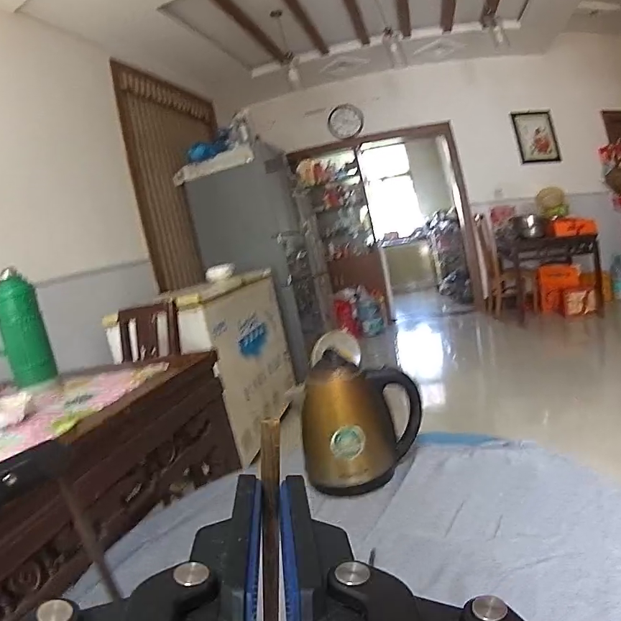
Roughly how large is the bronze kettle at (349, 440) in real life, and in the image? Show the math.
Physical span: about 21.7 cm
Opposite edges: (333, 493), (373, 368)
Span in pixels = sqrt((373 - 333)^2 + (493 - 368)^2) = 131 px
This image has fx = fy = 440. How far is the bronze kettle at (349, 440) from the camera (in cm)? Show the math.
Distance = focal length * physical span / span in pixels = 440 * 21.7 / 131 = 72.9 cm
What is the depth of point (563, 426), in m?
1.751
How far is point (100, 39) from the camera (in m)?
2.162
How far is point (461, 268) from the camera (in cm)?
449.9
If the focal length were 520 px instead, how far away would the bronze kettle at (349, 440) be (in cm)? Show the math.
Distance = focal length * physical span / span in pixels = 520 * 21.7 / 131 = 86.1 cm
